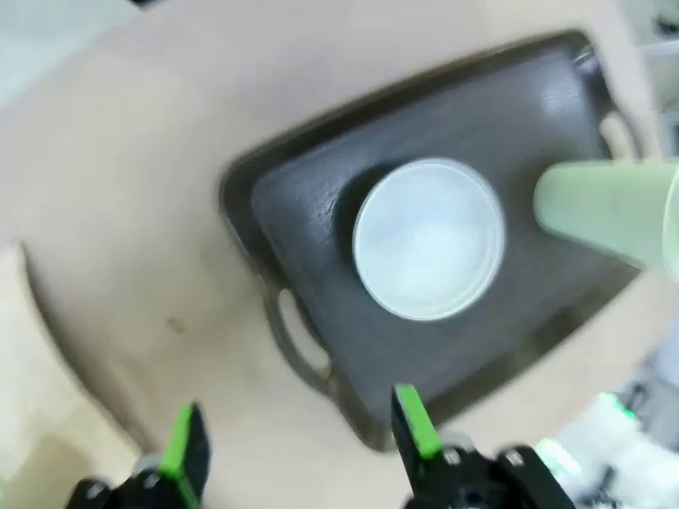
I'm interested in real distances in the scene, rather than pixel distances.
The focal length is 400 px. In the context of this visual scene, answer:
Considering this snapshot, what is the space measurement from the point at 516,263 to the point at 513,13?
243 millimetres

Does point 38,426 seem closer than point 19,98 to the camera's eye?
No

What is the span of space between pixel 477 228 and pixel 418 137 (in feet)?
0.284

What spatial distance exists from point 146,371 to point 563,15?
531 mm

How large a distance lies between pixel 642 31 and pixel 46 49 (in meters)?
2.402

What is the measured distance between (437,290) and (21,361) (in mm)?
359

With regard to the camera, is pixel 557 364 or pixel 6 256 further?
pixel 557 364

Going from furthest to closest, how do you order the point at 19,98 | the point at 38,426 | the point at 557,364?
the point at 557,364
the point at 38,426
the point at 19,98

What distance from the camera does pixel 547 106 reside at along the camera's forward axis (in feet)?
1.103

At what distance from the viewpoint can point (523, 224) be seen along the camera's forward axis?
352 mm

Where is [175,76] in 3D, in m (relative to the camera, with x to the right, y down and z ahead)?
(-0.123, -0.136, 0.270)

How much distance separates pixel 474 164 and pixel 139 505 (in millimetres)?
330

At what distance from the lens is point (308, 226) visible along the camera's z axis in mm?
310

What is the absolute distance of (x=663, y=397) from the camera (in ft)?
6.349

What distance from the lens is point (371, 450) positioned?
0.368 metres

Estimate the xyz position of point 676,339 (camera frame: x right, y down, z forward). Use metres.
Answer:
(1.739, 0.423, 1.538)

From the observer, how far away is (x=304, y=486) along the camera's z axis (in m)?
0.361

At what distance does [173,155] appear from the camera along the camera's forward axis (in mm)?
281

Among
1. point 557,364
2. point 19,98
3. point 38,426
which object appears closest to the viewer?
point 19,98

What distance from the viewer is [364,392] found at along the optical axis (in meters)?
0.348

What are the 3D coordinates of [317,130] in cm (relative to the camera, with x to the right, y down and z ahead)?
(-1.5, -8.9, 28.1)

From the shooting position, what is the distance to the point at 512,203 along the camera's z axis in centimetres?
34.5

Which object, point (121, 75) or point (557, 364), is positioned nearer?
point (121, 75)
